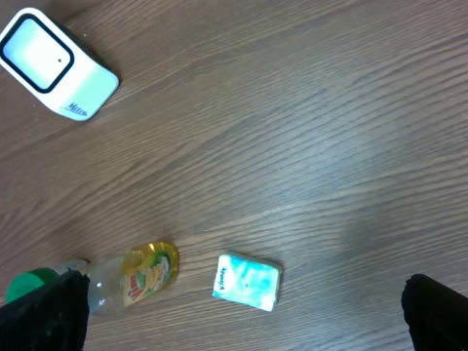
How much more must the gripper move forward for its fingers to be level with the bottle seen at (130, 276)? about 7.0in
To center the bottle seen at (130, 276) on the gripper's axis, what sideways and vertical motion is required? left 5.1in, down 6.3in
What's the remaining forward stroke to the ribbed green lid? about 8.6in
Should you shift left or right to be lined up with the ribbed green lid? left
